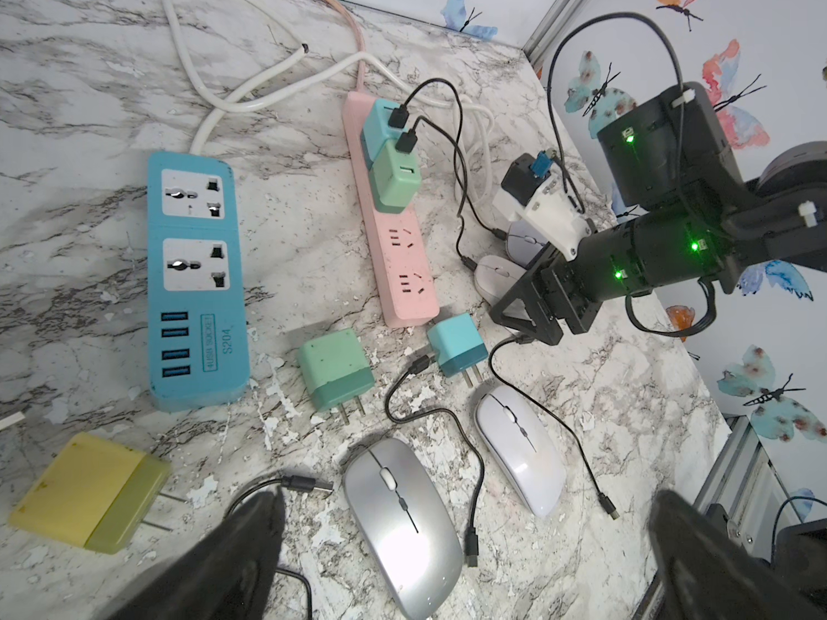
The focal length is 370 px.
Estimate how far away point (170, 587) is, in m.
0.063
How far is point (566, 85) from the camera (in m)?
0.730
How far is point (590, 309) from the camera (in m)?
0.321
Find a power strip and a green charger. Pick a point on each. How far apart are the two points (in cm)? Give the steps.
Power strip: pixel (196, 311), depth ≈ 22.7 cm
Green charger: pixel (333, 362), depth ≈ 26.5 cm
Difference in the image plane ≈ 8.0 cm
Depth difference = 26.5 - 22.7 = 3.8 cm
Straight-line distance = √(difference in the image plane² + depth difference²) = √(8.0² + 3.8²) = 8.9 cm
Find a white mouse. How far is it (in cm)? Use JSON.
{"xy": [499, 272], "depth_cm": 40.6}
